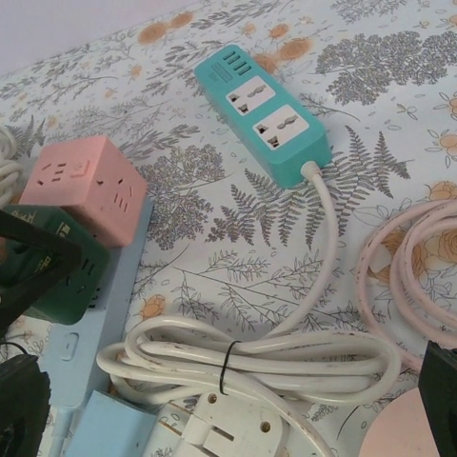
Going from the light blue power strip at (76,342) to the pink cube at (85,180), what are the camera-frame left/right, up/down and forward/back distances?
right: 10 mm, then up: 110 mm, then back: 11 mm
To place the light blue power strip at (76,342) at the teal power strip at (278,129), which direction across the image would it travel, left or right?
right
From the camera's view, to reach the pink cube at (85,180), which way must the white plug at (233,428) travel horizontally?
left
